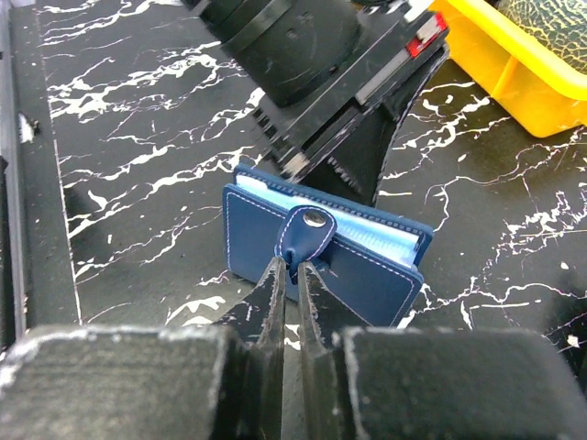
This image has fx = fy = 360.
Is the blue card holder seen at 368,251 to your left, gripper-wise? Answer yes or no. no
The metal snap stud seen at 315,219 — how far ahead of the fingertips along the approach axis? 13 millimetres
